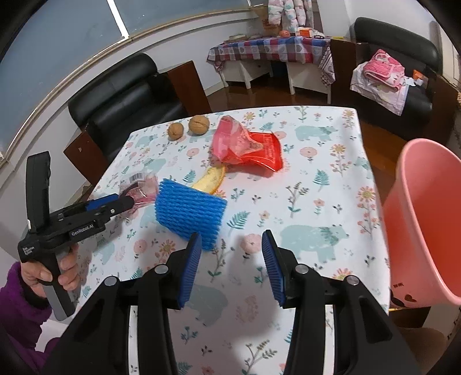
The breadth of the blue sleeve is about 55 millimetres.
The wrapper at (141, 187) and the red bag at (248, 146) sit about 153 millimetres from each other.
